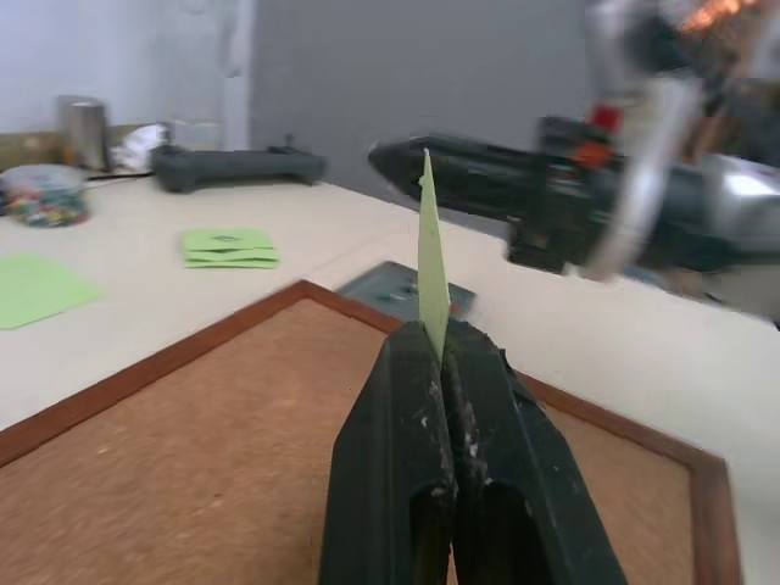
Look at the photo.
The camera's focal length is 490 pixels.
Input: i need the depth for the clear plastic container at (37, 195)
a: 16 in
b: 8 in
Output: a: 16 in
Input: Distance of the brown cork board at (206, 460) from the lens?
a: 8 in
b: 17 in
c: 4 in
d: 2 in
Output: a: 8 in
